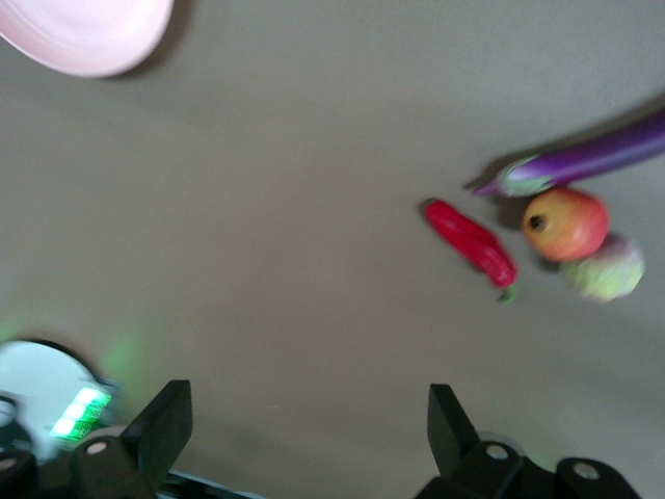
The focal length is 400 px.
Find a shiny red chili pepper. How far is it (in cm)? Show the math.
Location: (468, 236)
Endpoints: (433, 200), (513, 283)
Size in pixels = sqrt((513 - 433)^2 + (283 - 200)^2) = 115 px
Actual size ≈ 13.3 cm
Depth = focal length * actual size / size in pixels = 400 * 13.3 / 115 = 46.3 cm
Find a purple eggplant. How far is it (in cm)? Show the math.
Location: (617, 150)
Endpoints: (567, 147), (578, 179)
Size in pixels = sqrt((578 - 567)^2 + (179 - 147)^2) = 34 px
Actual size ≈ 3.3 cm
Depth = focal length * actual size / size in pixels = 400 * 3.3 / 34 = 38.8 cm
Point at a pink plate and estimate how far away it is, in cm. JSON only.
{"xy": [90, 38], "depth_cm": 37.7}
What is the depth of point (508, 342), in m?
0.555
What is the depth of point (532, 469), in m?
0.104
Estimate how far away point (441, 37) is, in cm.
37.3
